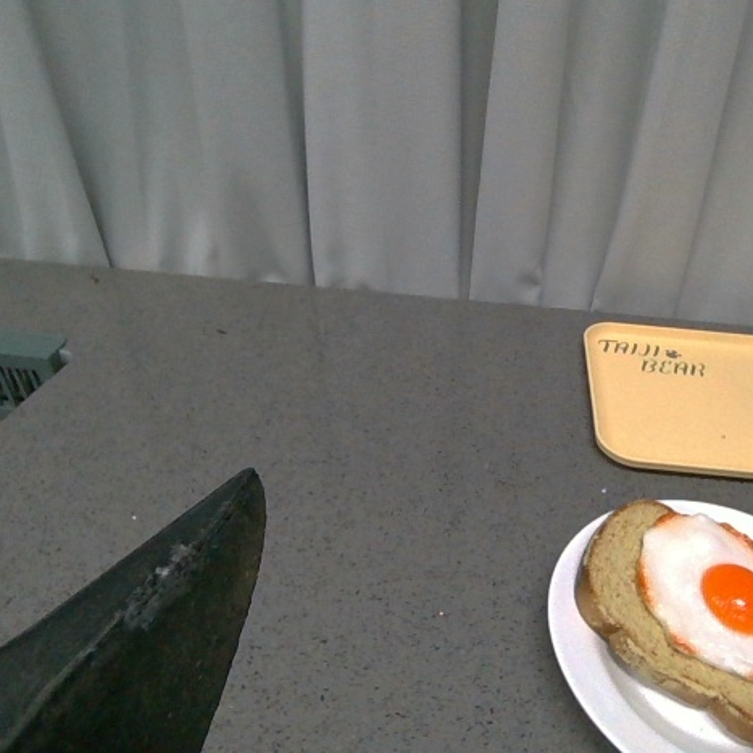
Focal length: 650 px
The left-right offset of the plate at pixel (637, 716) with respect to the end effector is eight centimetres to the right.
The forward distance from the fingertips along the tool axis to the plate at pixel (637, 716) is twelve centimetres.
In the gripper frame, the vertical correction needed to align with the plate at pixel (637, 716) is twenty-five centimetres down.
